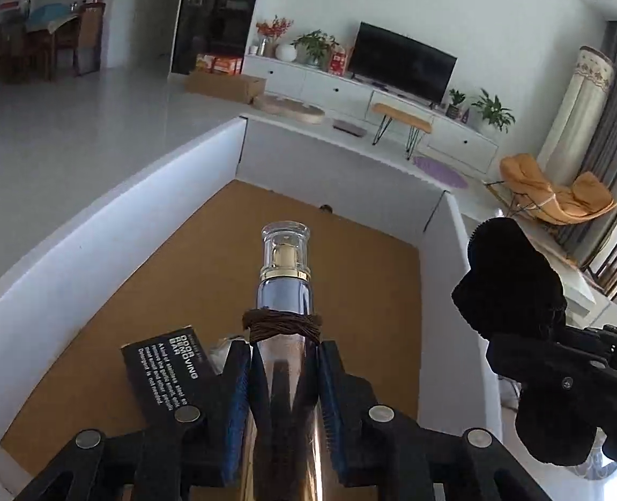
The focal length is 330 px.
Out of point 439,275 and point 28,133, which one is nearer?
point 439,275

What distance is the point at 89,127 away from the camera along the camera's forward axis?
183.8 cm

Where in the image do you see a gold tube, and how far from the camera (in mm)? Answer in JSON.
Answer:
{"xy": [282, 432], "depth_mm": 94}

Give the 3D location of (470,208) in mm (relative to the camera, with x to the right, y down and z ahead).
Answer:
(1114, -297, 2057)

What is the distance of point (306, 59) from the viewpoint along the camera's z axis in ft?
8.58

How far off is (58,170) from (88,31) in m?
2.59

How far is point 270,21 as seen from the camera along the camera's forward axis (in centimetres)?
250.1

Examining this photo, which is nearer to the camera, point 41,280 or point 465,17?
point 41,280

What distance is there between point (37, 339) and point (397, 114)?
265.3cm

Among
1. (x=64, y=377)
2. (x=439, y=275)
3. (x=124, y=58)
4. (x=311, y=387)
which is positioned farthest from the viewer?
(x=124, y=58)

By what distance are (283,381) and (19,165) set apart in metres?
2.18

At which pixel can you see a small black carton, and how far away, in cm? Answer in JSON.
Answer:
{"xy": [170, 373], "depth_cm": 18.7}

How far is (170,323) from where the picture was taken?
26.1 centimetres

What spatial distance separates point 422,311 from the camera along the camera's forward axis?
35.5 centimetres

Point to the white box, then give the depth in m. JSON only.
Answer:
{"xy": [159, 196], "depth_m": 0.285}

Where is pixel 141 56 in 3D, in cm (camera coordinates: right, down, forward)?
(-212.4, -261.3, 339.8)

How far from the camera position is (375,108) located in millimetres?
2395

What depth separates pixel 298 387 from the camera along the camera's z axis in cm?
10.2

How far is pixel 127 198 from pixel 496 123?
3.05 meters

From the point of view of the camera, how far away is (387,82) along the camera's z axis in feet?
8.45
